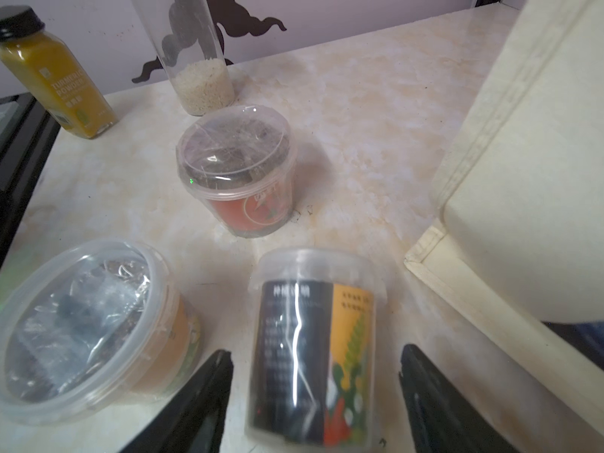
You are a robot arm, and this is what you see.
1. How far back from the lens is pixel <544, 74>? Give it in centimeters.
6.0 cm
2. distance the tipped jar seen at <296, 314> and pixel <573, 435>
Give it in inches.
5.9 in
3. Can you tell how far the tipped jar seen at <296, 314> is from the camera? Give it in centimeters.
10.7 cm
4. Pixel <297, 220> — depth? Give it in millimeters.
213 mm
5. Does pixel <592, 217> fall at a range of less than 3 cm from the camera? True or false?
False
